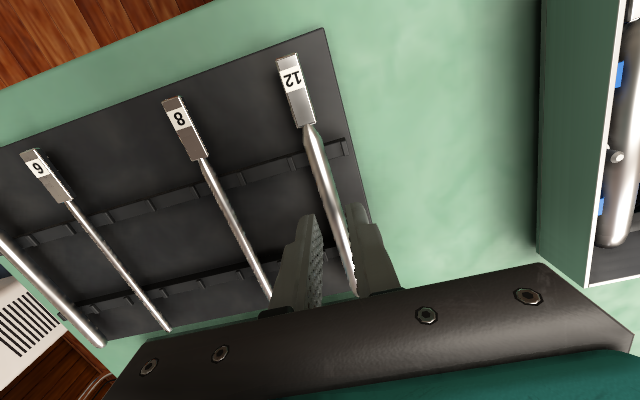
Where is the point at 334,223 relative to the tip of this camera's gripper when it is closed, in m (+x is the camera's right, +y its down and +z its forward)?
(0.001, 0.002, 0.011)

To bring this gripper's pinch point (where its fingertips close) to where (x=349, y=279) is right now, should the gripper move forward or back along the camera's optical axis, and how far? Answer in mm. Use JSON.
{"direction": "forward", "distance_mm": 32}

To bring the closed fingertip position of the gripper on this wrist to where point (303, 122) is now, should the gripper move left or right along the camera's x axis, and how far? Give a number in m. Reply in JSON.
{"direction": "left", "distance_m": 0.018}

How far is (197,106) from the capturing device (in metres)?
0.16

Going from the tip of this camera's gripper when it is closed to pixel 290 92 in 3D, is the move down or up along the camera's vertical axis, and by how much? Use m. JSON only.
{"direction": "up", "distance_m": 0.074}

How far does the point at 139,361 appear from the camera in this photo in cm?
6.6

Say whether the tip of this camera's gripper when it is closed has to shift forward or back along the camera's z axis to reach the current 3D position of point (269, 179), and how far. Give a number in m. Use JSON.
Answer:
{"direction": "forward", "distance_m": 0.023}

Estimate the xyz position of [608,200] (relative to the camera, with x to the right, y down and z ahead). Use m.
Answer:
(0.179, 0.000, 0.149)

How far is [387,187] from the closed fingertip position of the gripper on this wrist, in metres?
0.06

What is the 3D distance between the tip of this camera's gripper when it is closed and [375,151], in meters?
0.06

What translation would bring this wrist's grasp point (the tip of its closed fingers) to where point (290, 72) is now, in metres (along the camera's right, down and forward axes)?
(-0.024, -0.083, -0.022)

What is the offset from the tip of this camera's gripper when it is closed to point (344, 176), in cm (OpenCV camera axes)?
(0.9, -3.1, 2.0)

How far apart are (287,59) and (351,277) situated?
0.489ft

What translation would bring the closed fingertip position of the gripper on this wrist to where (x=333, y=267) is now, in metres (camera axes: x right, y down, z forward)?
(0.003, 0.043, 0.053)

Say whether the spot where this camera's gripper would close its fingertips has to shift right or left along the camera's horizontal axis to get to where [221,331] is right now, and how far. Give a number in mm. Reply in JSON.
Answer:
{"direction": "left", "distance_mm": 36}

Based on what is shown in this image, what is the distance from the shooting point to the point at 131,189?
0.18m

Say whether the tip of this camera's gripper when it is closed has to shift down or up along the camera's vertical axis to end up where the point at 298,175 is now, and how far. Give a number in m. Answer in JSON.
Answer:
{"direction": "up", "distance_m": 0.032}

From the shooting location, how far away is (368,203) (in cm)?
18.5
